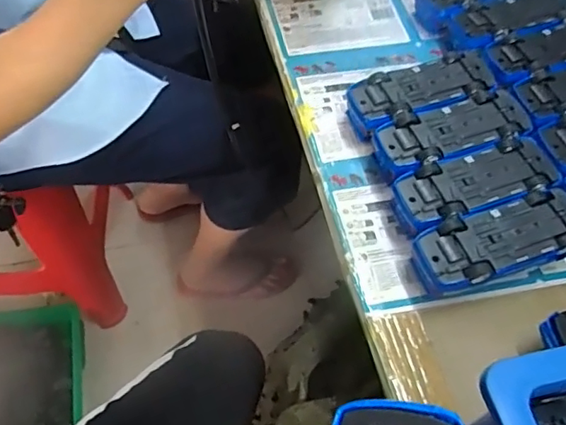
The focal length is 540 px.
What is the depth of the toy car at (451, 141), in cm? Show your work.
Opposite edges: (375, 157), (520, 104)
Physical size: about 13.4 cm
Apparent size = sqrt((520 - 375)^2 + (157 - 104)^2) = 154 px
Depth = focal length * physical size / apparent size = 540 * 13.4 / 154 = 47.0 cm
